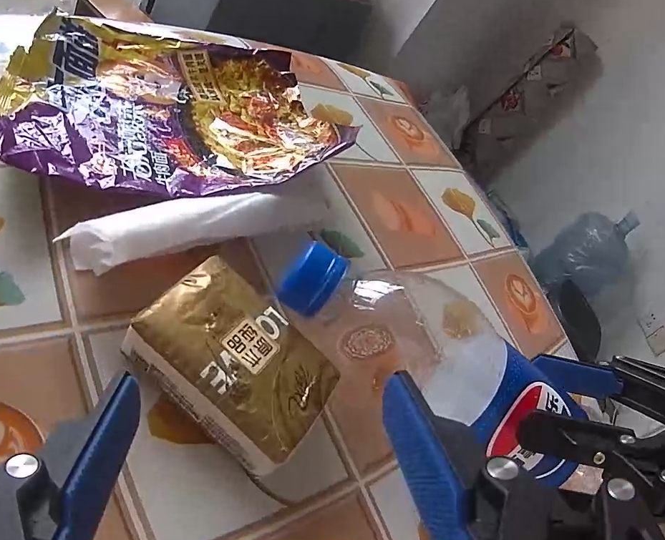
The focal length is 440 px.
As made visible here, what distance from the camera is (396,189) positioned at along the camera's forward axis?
0.349m

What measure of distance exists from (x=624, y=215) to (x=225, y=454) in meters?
1.683

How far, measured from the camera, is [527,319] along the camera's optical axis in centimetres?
34.9

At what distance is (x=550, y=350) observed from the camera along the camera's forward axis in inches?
13.62

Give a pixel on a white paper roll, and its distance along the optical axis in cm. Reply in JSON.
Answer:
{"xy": [183, 227], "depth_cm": 16.9}

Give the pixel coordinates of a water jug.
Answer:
[585, 249]

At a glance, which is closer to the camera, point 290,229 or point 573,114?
point 290,229

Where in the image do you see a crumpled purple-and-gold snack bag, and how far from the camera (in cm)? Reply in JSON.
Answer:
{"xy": [170, 113], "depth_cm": 24.6}

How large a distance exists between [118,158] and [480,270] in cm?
27.9

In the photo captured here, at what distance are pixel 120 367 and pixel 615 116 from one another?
1732mm

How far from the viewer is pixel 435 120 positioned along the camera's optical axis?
4.802ft

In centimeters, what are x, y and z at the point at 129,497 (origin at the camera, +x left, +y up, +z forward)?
(6.9, -8.2, 12.8)

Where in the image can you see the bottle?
(399, 328)

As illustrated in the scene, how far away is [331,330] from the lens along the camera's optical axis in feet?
0.730

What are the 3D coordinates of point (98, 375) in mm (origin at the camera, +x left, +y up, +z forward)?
(87, -41, 146)

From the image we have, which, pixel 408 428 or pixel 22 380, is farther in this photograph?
pixel 22 380

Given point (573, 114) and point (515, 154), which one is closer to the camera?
point (573, 114)

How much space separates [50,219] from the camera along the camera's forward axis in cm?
17.0

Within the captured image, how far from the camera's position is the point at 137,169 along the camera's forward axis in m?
0.200

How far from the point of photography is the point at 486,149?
5.185ft

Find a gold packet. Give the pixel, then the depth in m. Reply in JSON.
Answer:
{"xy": [242, 363], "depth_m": 0.150}

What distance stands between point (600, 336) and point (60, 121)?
4.714 feet
